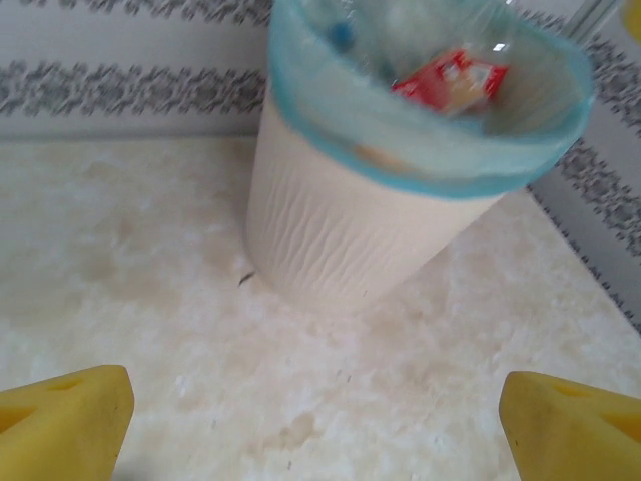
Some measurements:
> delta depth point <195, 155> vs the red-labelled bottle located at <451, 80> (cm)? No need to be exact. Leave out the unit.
23
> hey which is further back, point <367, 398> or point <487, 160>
point <367, 398>
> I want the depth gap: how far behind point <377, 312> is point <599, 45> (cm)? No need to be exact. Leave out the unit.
18
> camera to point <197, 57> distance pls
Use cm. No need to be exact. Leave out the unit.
50
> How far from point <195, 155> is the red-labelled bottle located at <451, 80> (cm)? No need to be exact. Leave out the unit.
37
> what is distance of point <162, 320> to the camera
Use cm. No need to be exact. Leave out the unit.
42
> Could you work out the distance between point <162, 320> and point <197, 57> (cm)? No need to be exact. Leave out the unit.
33
